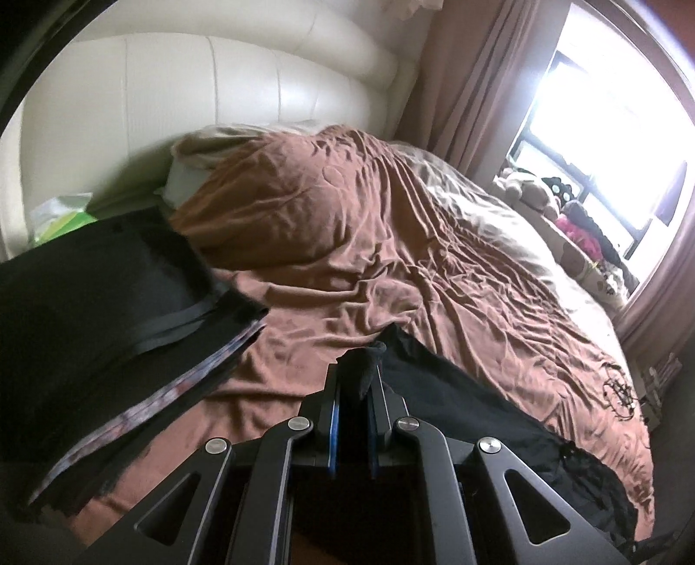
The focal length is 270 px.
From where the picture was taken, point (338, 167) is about 47.4 centimetres away.
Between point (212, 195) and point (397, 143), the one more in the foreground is point (212, 195).
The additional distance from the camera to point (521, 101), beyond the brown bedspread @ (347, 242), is 47.2 centimetres.
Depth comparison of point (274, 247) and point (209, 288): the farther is point (274, 247).
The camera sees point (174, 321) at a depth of 15.6 centimetres.
